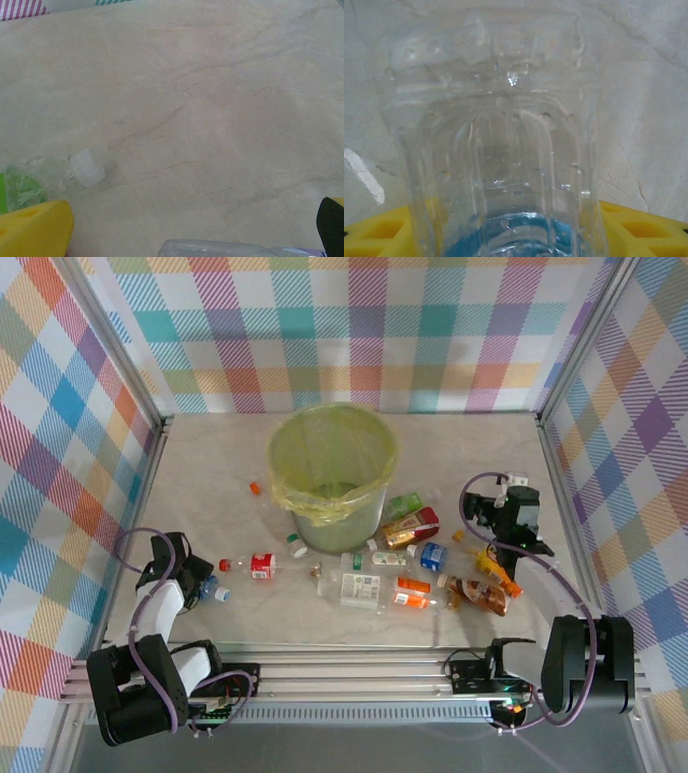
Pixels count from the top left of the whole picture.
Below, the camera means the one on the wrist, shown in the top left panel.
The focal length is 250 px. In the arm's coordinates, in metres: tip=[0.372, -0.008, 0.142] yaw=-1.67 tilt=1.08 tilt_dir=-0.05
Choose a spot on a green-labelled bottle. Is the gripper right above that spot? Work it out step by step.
Green-labelled bottle: pixel (23, 187)
Where the gripper would land: (208, 247)
Offset right in the image ≈ -0.143 m
Offset up in the image ≈ 0.044 m
Image right, in the arm's axes = (cos(yaw), sin(yaw)) = (cos(-1.67), sin(-1.67)) = (-0.099, -0.995)
Image up, in the arm's axes = (-sin(yaw), cos(yaw)) = (0.995, -0.099)
Move = offset right × image right + offset up × image up = -0.143 × (-0.099, -0.995) + 0.044 × (0.995, -0.099) = (0.058, 0.138) m
New position = tip + move = (0.372, -0.008) + (0.058, 0.138) = (0.430, 0.130) m
Distance to move = √(0.058² + 0.138²) = 0.150 m
Lined up (within 0.02 m)? 0.150 ≥ 0.02, so no
